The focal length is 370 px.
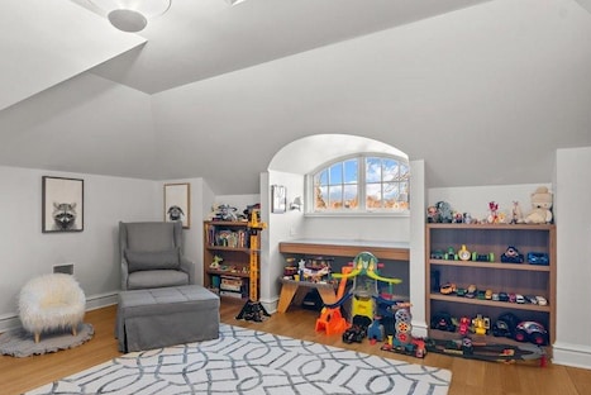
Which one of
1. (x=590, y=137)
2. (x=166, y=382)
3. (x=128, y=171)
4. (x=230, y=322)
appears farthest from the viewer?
(x=128, y=171)

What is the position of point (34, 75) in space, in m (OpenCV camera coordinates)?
(-1.80, -0.84, 2.38)

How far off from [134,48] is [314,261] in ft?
9.88

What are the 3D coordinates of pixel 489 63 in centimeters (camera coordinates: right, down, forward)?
(131, -91, 275)

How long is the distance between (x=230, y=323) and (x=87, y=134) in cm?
254

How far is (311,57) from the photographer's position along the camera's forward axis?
297 centimetres

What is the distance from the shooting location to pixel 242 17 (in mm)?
2382

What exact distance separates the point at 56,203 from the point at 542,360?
4.81m

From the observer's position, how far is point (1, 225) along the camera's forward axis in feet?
11.2

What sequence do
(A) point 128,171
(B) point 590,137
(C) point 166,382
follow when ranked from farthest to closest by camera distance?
1. (A) point 128,171
2. (B) point 590,137
3. (C) point 166,382

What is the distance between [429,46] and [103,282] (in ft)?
14.2

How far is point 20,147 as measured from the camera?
340 cm

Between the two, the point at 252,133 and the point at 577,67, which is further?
the point at 252,133

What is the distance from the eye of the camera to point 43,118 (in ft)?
10.9

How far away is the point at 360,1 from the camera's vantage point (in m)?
2.29

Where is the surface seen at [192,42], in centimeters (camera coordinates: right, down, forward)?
(-77, -114, 270)

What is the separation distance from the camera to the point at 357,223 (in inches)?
179

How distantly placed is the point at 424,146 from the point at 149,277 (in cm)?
303

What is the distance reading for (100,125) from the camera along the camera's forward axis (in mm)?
3768

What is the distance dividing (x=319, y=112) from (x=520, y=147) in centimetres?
167

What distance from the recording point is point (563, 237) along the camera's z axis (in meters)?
3.16

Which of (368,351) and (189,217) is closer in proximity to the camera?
(368,351)

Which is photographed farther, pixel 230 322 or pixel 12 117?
pixel 230 322
